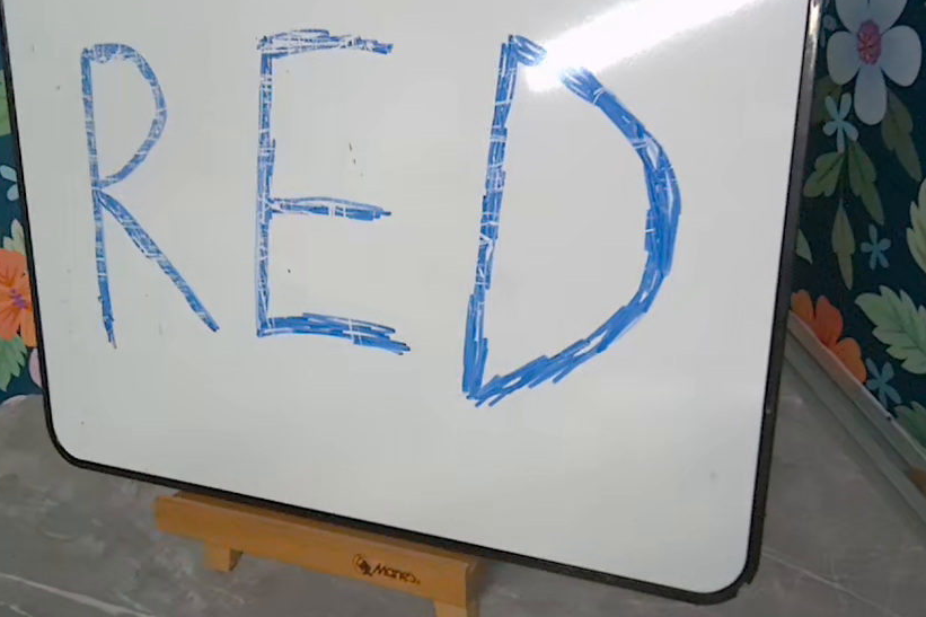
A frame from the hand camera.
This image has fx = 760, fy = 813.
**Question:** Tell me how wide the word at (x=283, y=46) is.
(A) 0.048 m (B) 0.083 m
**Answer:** B

